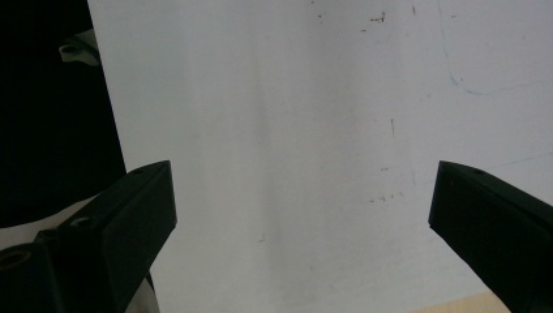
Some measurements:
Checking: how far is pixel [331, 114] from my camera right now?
9.9 inches
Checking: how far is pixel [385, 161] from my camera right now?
10.2 inches
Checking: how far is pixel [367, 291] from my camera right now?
10.5 inches
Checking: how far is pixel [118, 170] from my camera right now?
14.9 inches
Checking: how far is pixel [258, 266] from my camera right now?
10.0 inches
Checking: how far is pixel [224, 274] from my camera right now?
9.9 inches
